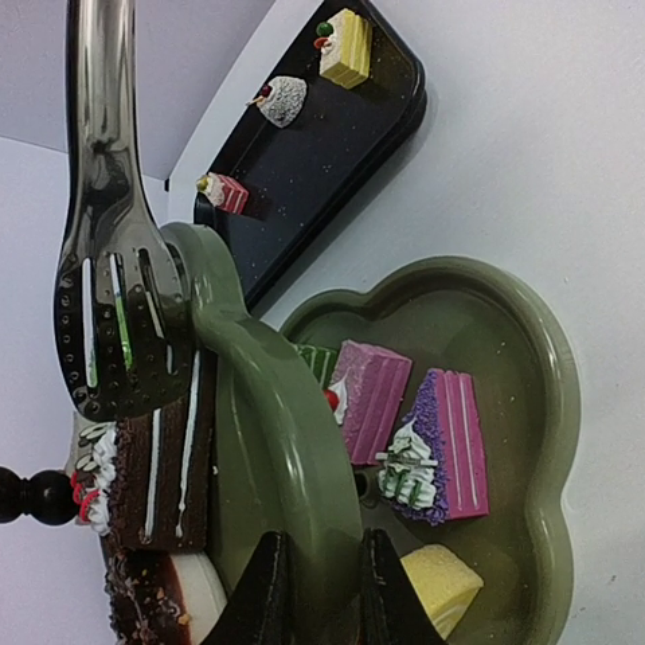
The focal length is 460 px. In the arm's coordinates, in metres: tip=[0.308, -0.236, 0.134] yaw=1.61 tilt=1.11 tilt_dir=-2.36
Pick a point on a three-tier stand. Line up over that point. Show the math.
Three-tier stand: pixel (300, 470)
Spot straight below the gripper: (577, 488)
Error right in the picture: about 0.000 m
Error up in the picture: about 0.018 m
Picture right, in the arm's axes = (cos(yaw), sin(yaw)) = (cos(1.61), sin(1.61)) = (-0.039, 0.999)
Picture up, in the arm's axes = (-sin(yaw), cos(yaw)) = (-0.999, -0.039)
Move = error right * picture right + error up * picture up = 0.000 * (-0.039, 0.999) + 0.018 * (-0.999, -0.039) = (-0.018, -0.001) m
Goal = tip + move = (0.308, -0.236) + (-0.018, -0.001) = (0.290, -0.237) m
Length of the move = sqrt((-0.018)^2 + (-0.001)^2) = 0.018 m
Lined up to begin with (within 0.02 m)? 0.018 < 0.02, so yes
